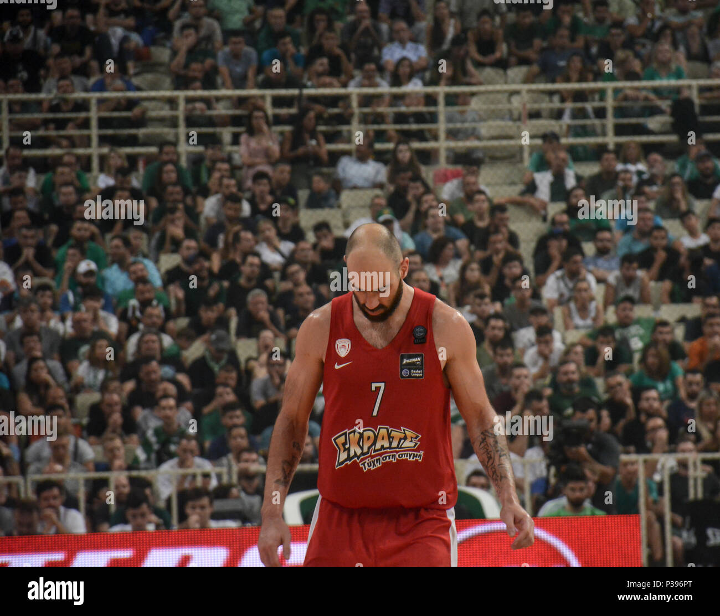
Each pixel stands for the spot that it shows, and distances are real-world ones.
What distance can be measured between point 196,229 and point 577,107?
10.4ft

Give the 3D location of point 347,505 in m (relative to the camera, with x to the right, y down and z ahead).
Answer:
(-0.04, 0.66, 3.27)

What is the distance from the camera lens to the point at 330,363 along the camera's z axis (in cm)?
334

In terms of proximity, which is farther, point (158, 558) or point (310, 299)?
point (310, 299)

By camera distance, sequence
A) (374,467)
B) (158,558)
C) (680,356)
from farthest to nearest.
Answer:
(680,356), (158,558), (374,467)

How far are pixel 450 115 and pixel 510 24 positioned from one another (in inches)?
41.6

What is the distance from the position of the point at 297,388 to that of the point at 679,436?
368cm

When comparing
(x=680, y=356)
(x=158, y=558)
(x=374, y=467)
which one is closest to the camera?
(x=374, y=467)

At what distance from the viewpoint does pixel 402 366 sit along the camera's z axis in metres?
3.28

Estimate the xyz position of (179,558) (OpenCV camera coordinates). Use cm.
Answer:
(-96, 133, 516)

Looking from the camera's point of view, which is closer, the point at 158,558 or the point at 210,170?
the point at 158,558

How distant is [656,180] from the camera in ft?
23.9

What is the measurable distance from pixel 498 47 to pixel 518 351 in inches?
111

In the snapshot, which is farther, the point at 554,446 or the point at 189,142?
the point at 189,142

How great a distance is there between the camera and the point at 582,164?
742 cm

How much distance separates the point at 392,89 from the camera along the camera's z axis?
7375 mm

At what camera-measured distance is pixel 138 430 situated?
6184 millimetres

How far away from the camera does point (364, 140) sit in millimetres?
7426

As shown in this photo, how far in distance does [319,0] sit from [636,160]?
2.91 meters

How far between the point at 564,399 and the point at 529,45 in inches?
127

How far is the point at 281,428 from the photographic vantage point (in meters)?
3.38

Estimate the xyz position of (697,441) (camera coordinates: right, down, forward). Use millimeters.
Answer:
(2173, 863, 6250)

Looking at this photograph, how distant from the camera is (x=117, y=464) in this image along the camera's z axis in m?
6.04
